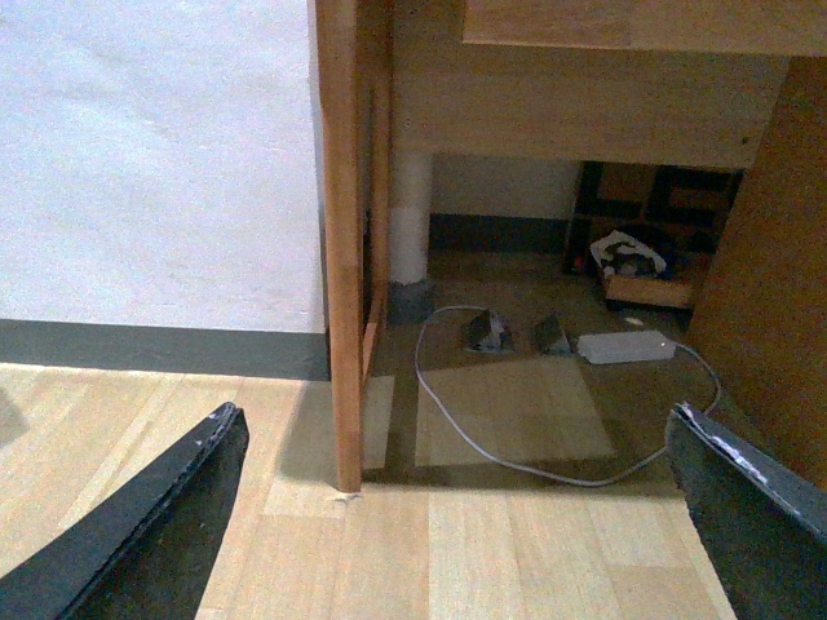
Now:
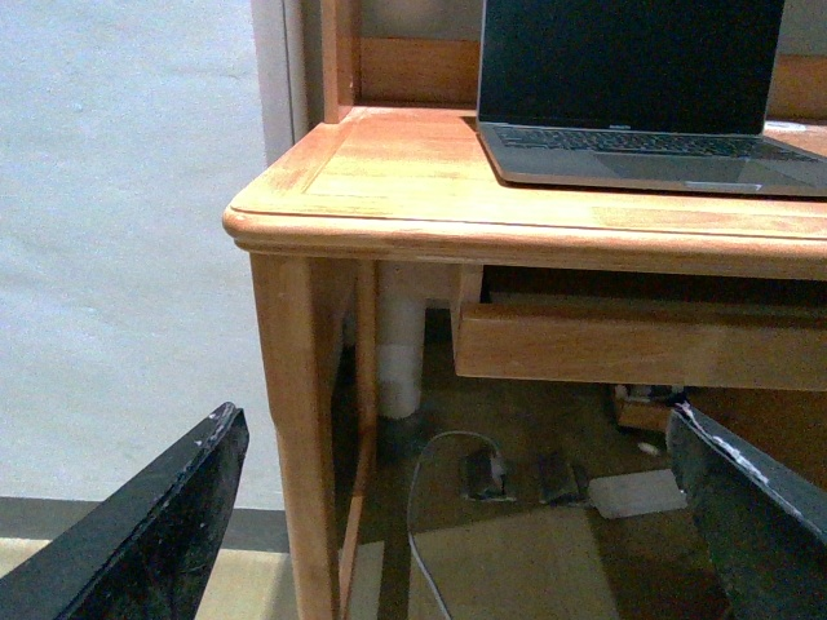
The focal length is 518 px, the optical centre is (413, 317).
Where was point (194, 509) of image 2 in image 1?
on the gripper
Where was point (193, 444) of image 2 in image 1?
on the gripper
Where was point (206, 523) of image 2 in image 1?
on the gripper
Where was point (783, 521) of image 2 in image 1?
on the gripper
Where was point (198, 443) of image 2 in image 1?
on the gripper
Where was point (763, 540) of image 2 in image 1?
on the gripper
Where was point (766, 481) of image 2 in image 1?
on the gripper
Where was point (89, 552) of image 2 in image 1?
on the gripper
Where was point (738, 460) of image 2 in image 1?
on the gripper
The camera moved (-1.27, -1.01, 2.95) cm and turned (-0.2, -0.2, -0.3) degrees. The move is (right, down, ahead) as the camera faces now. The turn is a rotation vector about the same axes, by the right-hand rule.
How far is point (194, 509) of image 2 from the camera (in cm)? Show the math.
Same point in image 1: it moves with the camera, so can't triangulate
Depth: about 8.1 cm
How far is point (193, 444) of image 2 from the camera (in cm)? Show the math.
Same point in image 1: it moves with the camera, so can't triangulate
Depth: about 8.5 cm
